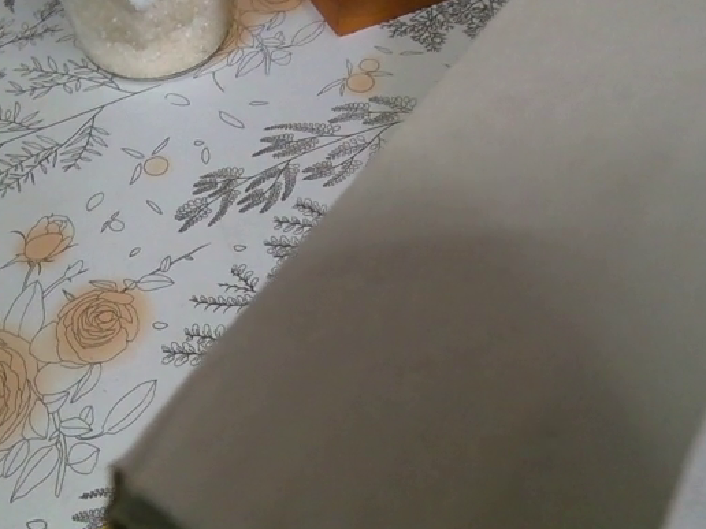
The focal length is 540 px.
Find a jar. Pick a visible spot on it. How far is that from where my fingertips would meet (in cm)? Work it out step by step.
Where the fingertips would meet: at (336, 499), depth: about 9.4 cm
Jar: at (144, 26), depth: about 19.8 cm
Forward = object depth - fingertip depth = 19.8 - 9.4 = 10.4 cm
Right of the fingertips: about -7.0 cm
Down from the fingertips: about -13.8 cm
Distance = sqrt(forward^2 + right^2 + down^2) = sqrt(10.4^2 + (-7.0)^2 + (-13.8)^2) = 18.6 cm
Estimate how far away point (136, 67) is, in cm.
21.0
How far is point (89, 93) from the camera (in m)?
0.214
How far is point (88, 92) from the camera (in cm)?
21.5
